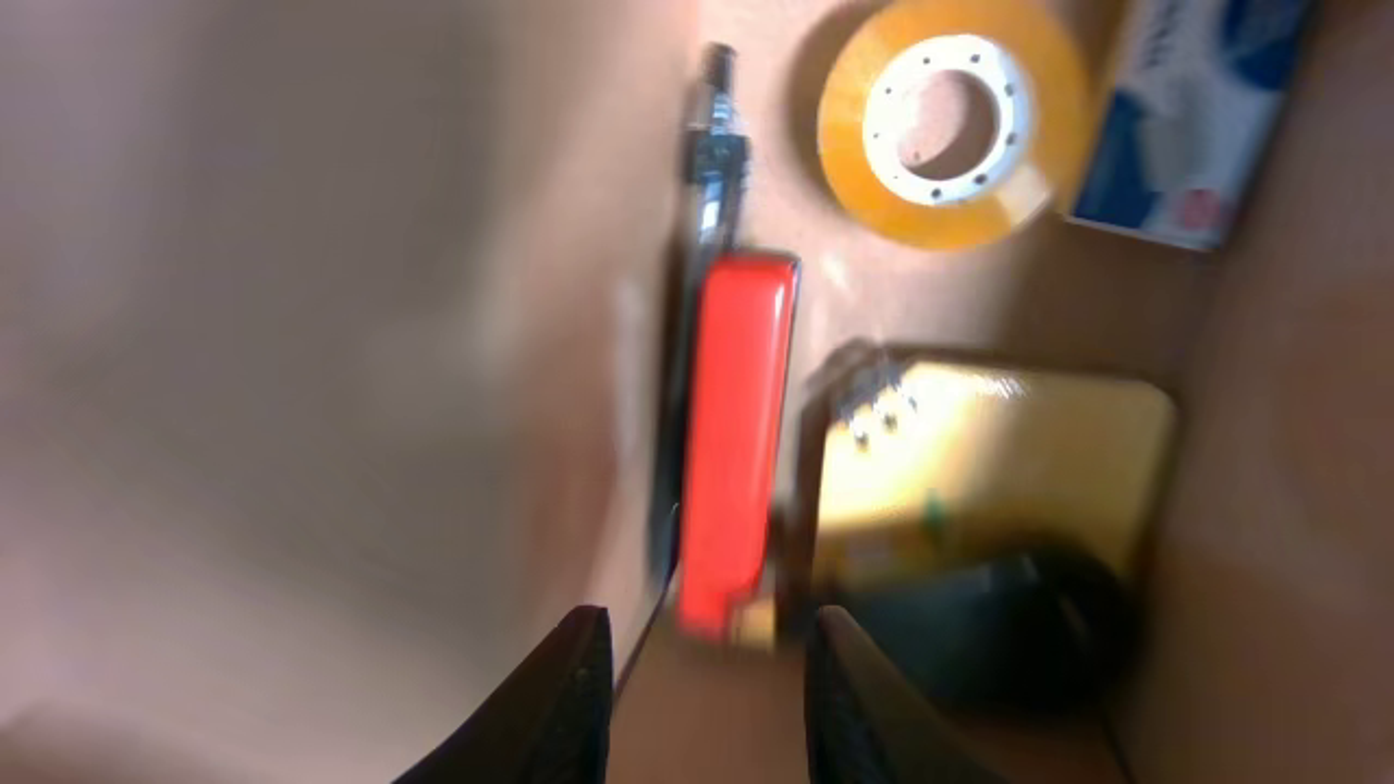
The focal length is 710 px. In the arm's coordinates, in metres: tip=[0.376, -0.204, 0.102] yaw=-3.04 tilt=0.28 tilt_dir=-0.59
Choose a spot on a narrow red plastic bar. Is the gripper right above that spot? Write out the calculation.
Narrow red plastic bar: pixel (737, 436)
Going straight down, the gripper lands at: (768, 448)
Offset right in the picture: about -0.008 m
Offset up in the picture: about 0.003 m
Picture right, in the arm's axes = (cos(yaw), sin(yaw)) = (cos(-3.04), sin(-3.04)) = (-0.995, -0.101)
Picture up, in the arm's axes = (-sin(yaw), cos(yaw)) = (0.101, -0.995)
Move = offset right * picture right + offset up * picture up = -0.008 * (-0.995, -0.101) + 0.003 * (0.101, -0.995) = (0.008, -0.002) m
Goal = tip + move = (0.376, -0.204) + (0.008, -0.002) = (0.384, -0.206) m
Length of the move = sqrt(0.008^2 + (-0.002)^2) = 0.008 m
Lined up (within 0.02 m)? 0.008 < 0.02, so yes
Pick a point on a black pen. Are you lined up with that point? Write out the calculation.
Black pen: pixel (708, 151)
Going straight down, the gripper lands at: (768, 448)
Offset right in the picture: about -0.021 m
Offset up in the picture: about 0.068 m
Picture right, in the arm's axes = (cos(yaw), sin(yaw)) = (cos(-3.04), sin(-3.04)) = (-0.995, -0.101)
Picture up, in the arm's axes = (-sin(yaw), cos(yaw)) = (0.101, -0.995)
Move = offset right * picture right + offset up * picture up = -0.021 * (-0.995, -0.101) + 0.068 * (0.101, -0.995) = (0.028, -0.066) m
Goal = tip + move = (0.376, -0.204) + (0.028, -0.066) = (0.404, -0.270) m
Length of the move = sqrt(0.028^2 + (-0.066)^2) = 0.072 m
Lined up (within 0.02 m)? 0.072 >= 0.02, so no
